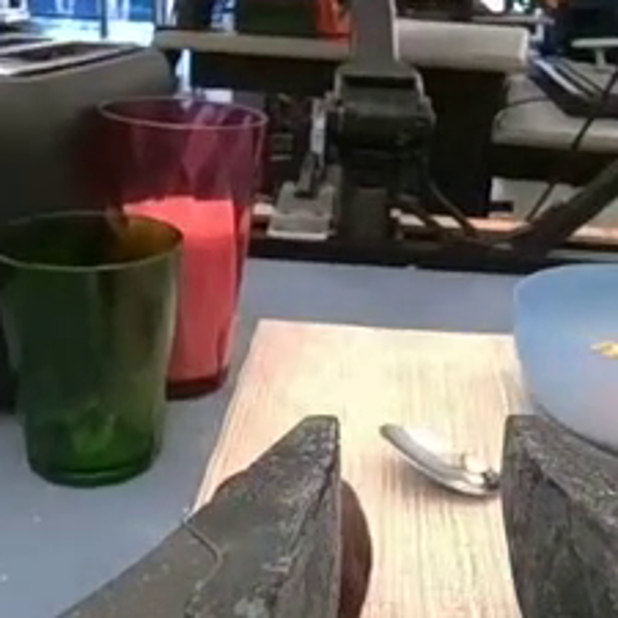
Which direction, left or right, would you tug the green cup to get it nearer the middle of the image? Format: JSON
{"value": "right"}

A vertical line starts at the photo's centre and slides sideways. To reach a side edge without ever crossing the green cup, which way should it slide, right or left? Format: JSON
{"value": "right"}

